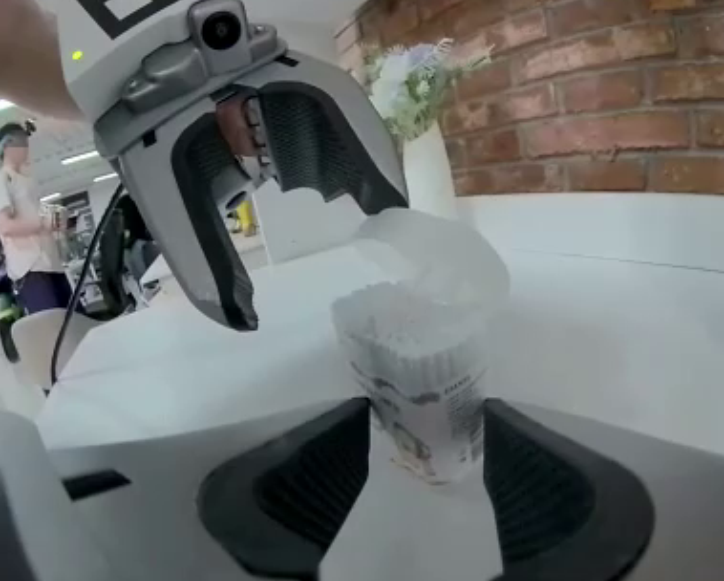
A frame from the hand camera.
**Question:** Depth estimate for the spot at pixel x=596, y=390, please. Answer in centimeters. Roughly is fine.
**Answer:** 13 cm.

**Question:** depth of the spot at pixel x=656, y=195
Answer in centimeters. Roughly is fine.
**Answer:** 20 cm.

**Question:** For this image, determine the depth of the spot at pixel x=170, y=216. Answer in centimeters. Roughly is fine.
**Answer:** 11 cm.

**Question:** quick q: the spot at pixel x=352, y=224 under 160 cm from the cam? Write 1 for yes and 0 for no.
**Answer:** 1

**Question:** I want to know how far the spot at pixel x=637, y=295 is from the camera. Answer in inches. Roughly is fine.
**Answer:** 8 in.

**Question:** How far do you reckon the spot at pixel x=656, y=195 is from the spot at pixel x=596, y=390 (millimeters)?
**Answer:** 253 mm.

